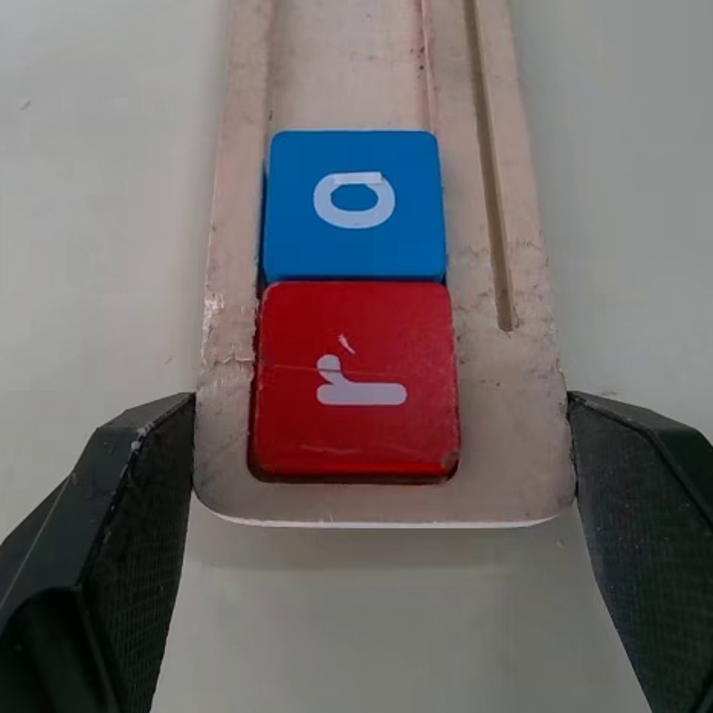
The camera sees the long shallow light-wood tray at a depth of 12.2 cm.
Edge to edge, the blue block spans 3.0 cm.
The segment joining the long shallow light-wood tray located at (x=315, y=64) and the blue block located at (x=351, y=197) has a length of 3.9 cm.
